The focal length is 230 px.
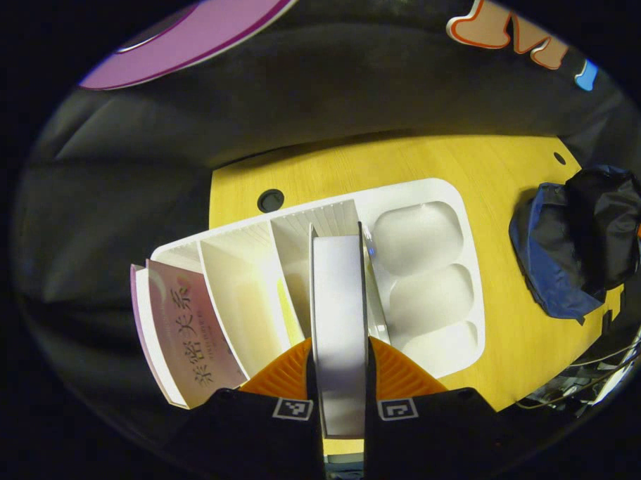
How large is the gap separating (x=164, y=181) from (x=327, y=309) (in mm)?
397

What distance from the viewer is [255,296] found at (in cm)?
32.7

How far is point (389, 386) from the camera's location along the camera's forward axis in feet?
0.265

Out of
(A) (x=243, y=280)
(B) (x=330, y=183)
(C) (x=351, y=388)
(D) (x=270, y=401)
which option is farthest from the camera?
(B) (x=330, y=183)

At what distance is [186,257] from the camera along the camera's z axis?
0.795ft

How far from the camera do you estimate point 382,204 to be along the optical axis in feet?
0.686

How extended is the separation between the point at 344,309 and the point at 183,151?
0.348 metres

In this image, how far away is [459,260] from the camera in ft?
0.610

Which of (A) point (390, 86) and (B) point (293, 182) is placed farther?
(B) point (293, 182)

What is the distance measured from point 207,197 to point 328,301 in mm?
456

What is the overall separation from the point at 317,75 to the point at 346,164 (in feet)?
0.767

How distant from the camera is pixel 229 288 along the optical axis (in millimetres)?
258

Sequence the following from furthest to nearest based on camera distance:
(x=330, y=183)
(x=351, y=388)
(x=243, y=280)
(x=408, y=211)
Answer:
(x=330, y=183) → (x=243, y=280) → (x=408, y=211) → (x=351, y=388)

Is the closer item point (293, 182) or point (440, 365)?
point (440, 365)

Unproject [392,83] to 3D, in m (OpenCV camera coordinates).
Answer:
(0.090, -0.246, 0.227)

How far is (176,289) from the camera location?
187mm

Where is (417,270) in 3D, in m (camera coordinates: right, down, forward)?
(0.090, 0.033, 0.194)

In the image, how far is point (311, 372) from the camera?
10.0cm

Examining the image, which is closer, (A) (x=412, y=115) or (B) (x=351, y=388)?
(B) (x=351, y=388)

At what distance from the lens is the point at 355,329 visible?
4.80 inches

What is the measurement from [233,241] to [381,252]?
167 millimetres

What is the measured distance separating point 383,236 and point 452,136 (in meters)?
0.408

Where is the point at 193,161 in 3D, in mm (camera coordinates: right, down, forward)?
(-226, -155, 330)
